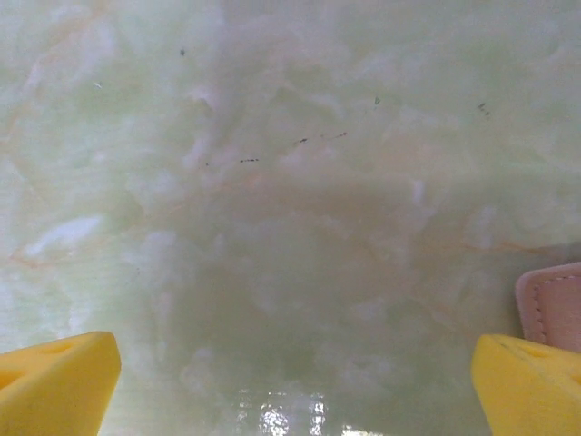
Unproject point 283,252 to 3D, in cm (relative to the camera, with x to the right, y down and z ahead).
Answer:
(-0.2, 1.0, 10.6)

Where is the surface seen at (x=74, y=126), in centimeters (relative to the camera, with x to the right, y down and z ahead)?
(-7.0, -3.0, 11.6)

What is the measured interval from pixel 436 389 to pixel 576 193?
0.214ft

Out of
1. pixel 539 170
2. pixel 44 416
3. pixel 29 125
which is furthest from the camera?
pixel 29 125

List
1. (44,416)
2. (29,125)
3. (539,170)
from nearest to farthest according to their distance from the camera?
(44,416), (539,170), (29,125)

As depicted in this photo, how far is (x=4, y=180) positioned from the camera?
119mm

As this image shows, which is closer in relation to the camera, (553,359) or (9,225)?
(553,359)

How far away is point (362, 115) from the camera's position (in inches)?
4.03

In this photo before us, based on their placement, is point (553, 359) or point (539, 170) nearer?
point (553, 359)

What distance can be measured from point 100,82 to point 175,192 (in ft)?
0.146

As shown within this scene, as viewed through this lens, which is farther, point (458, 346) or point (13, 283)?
point (13, 283)

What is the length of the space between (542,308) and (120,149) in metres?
0.132

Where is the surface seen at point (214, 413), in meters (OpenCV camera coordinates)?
(-0.023, 0.060, 0.109)

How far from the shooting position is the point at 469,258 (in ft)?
0.322

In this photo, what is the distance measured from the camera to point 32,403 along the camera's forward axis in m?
0.064

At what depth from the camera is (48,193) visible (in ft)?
0.384

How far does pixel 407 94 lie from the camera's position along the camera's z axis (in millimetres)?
101

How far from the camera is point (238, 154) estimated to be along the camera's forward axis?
0.353 feet

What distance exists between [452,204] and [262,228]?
0.054 m

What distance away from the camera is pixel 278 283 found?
10.6 centimetres

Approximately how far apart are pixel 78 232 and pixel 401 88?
11.0 centimetres

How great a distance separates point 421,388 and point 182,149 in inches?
3.90

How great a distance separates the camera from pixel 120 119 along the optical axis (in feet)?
0.371
